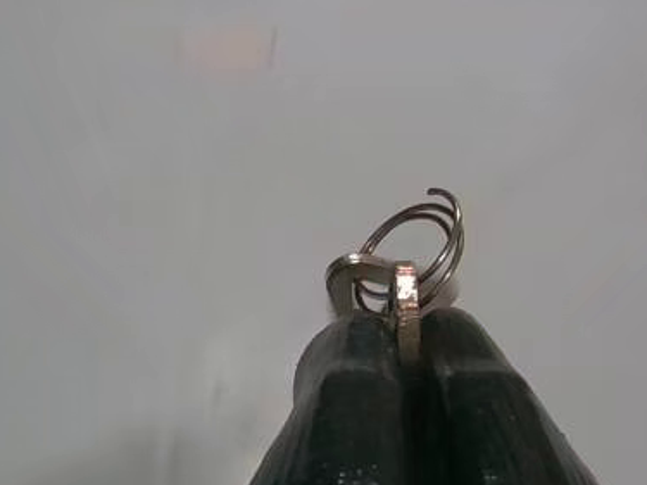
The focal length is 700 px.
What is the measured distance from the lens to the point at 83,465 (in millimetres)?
138

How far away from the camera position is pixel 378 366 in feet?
0.25

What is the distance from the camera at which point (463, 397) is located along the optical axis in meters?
0.07

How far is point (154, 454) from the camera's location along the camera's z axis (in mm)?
140

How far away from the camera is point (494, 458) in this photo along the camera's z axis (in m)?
0.06

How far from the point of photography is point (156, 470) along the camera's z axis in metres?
0.14

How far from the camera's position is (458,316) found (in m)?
0.09
